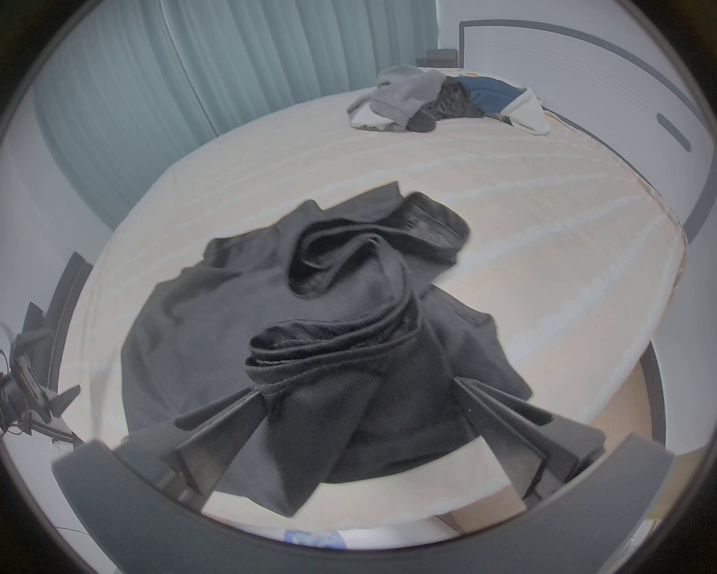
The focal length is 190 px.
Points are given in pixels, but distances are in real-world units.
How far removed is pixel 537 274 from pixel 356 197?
0.173 meters

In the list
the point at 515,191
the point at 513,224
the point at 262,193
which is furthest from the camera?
the point at 262,193

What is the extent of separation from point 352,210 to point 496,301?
0.137 m

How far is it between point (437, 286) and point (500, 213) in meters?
0.118

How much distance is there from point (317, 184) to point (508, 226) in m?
0.223

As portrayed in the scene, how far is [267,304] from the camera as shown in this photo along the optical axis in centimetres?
11.7

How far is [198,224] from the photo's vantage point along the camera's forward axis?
24.3 centimetres

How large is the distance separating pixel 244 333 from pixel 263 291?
0.031 m

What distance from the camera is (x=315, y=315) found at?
0.331 feet

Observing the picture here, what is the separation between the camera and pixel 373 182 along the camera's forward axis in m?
0.211

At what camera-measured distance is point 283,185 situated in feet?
0.802

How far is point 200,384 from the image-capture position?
0.100 metres

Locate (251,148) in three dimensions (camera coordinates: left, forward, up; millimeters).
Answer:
(281, 404, 365)

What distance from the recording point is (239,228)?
0.210 m

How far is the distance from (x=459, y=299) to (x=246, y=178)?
0.376 m

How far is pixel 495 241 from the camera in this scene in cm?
14.6

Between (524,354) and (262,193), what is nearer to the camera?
(524,354)

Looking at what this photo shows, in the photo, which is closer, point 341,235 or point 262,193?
point 341,235

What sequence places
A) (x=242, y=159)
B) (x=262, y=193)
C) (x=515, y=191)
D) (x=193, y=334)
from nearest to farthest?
(x=193, y=334) → (x=515, y=191) → (x=262, y=193) → (x=242, y=159)

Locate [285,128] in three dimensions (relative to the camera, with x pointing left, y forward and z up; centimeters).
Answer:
(21.4, 45.5, 47.3)

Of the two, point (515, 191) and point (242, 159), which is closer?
point (515, 191)

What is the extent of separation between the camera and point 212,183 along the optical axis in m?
0.328

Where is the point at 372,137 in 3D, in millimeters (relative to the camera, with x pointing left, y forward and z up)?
(-27, 294, 269)
